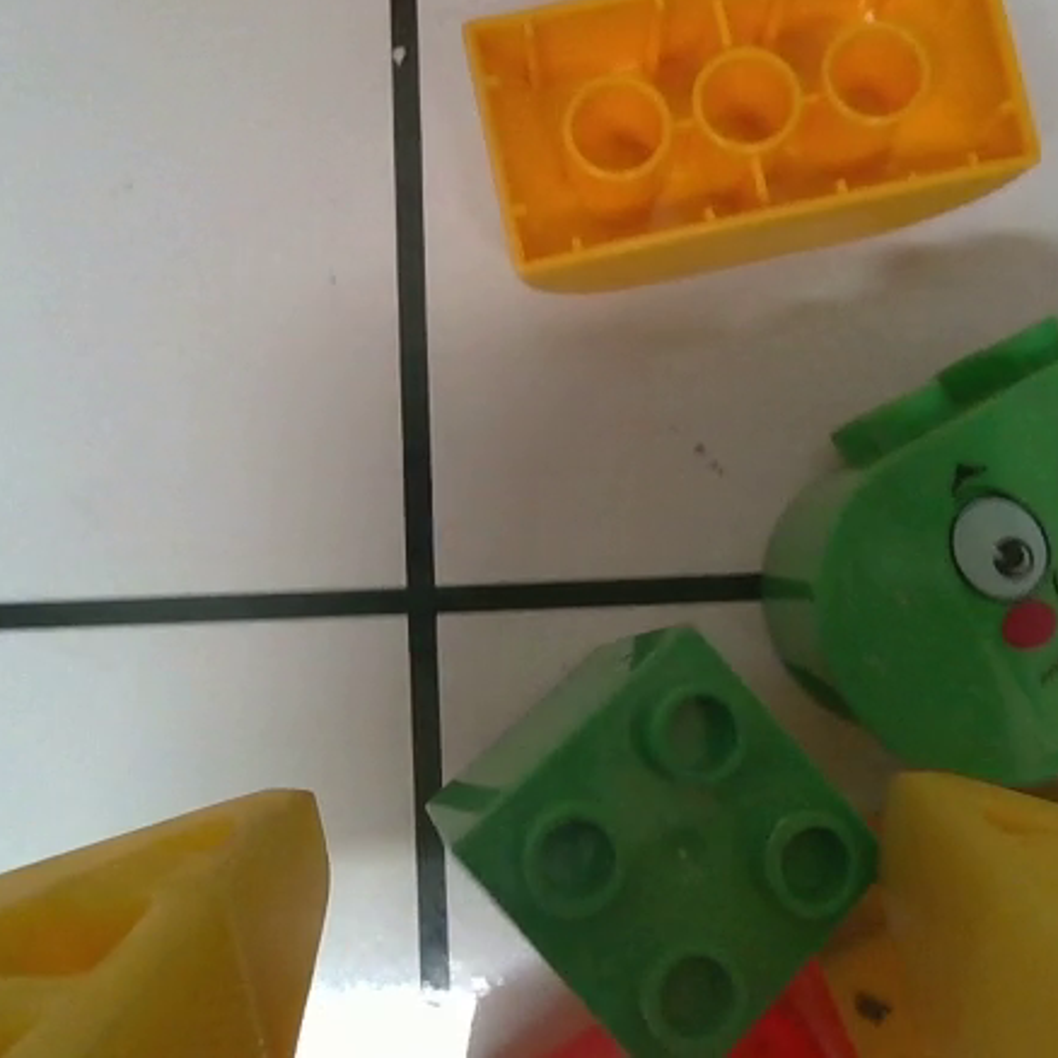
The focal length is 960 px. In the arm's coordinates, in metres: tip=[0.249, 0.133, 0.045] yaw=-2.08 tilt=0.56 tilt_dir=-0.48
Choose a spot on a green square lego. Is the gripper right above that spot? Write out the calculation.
Green square lego: pixel (653, 841)
Going straight down, the gripper lands at: (597, 840)
Gap right in the image ≈ 0.005 m
Gap up in the image ≈ 0.001 m
Image right, in the arm's axes = (cos(yaw), sin(yaw)) = (cos(-2.08), sin(-2.08)) = (-0.487, -0.873)
Image up, in the arm's axes = (-sin(yaw), cos(yaw)) = (0.873, -0.487)
Move = gap right × image right + gap up × image up = 0.005 × (-0.487, -0.873) + 0.001 × (0.873, -0.487) = (-0.002, -0.005) m
Goal = tip + move = (0.249, 0.133) + (-0.002, -0.005) = (0.247, 0.128) m
Distance to move = √((-0.002)² + (-0.005)²) = 0.005 m
Lined up (within 0.02 m)? 0.005 < 0.02, so yes
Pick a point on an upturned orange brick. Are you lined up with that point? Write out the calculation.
Upturned orange brick: pixel (747, 105)
Going straight down, the gripper lands at: (597, 840)
Gap right in the image ≈ 0.020 m
Gap up in the image ≈ 0.083 m
Image right, in the arm's axes = (cos(yaw), sin(yaw)) = (cos(-2.08), sin(-2.08)) = (-0.487, -0.873)
Image up, in the arm's axes = (-sin(yaw), cos(yaw)) = (0.873, -0.487)
Move = gap right × image right + gap up × image up = 0.020 × (-0.487, -0.873) + 0.083 × (0.873, -0.487) = (0.063, -0.058) m
Goal = tip + move = (0.249, 0.133) + (0.063, -0.058) = (0.312, 0.075) m
Distance to move = √(0.063² + (-0.058)²) = 0.086 m
Lined up (within 0.02 m)? 0.086 ≥ 0.02, so no
